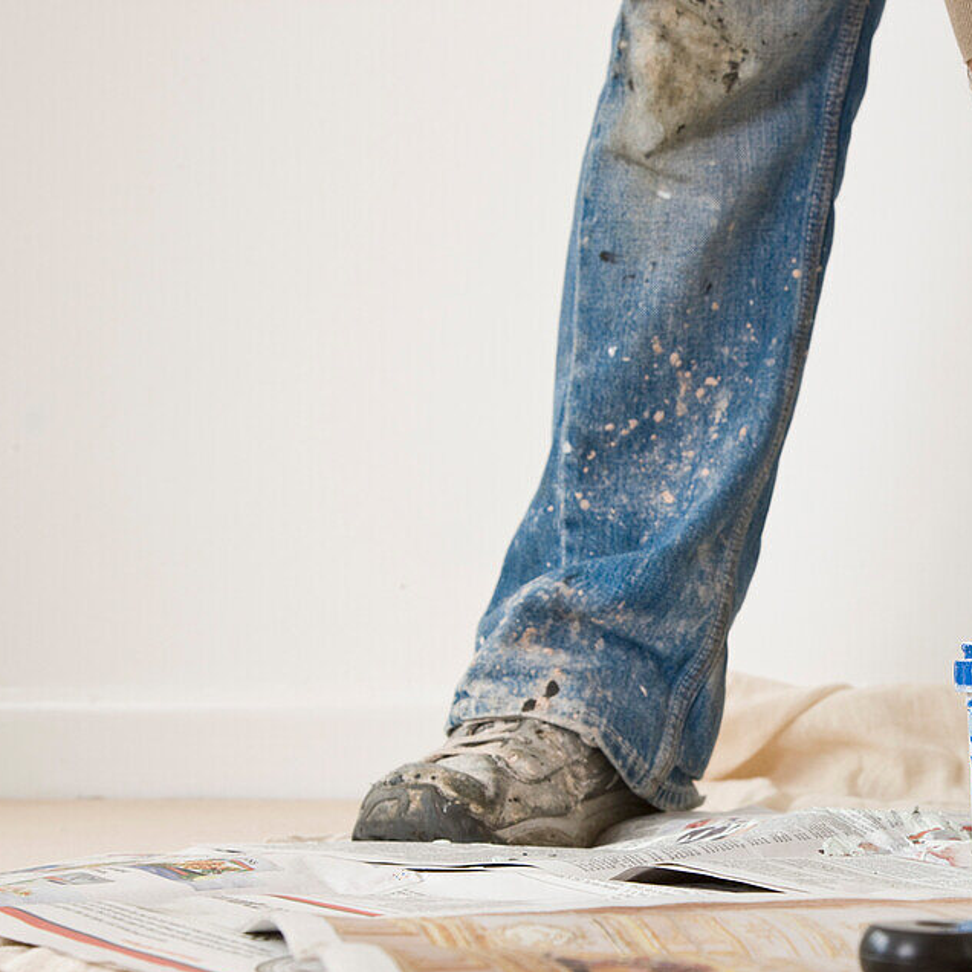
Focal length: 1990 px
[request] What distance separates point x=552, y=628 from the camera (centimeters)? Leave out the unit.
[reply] 135
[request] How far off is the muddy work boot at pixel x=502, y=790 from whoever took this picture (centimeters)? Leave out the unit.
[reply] 124
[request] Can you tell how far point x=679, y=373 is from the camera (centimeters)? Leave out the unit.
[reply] 140
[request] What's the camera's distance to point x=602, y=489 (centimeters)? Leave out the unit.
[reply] 139
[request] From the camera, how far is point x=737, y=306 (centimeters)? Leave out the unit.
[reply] 141
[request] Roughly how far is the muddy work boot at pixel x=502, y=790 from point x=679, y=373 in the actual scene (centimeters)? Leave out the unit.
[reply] 33
